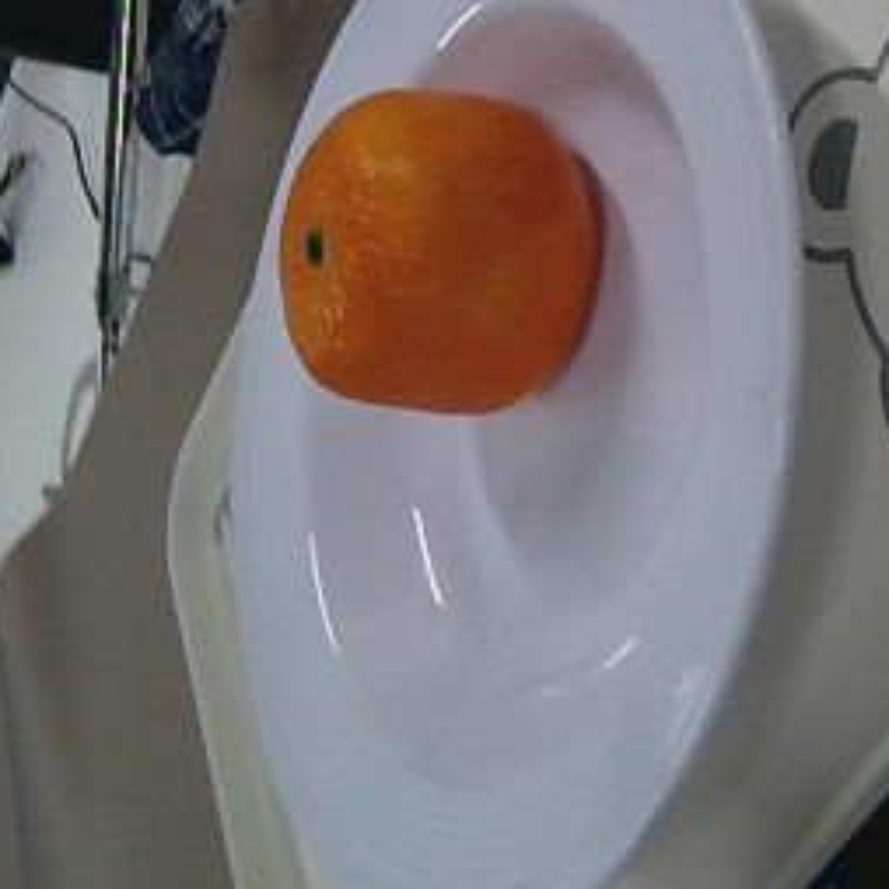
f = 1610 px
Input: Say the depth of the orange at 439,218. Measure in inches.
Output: 12.0
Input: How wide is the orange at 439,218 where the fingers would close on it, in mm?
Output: 64
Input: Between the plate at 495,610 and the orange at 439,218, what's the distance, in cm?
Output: 8.8
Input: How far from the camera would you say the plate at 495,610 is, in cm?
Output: 33.8
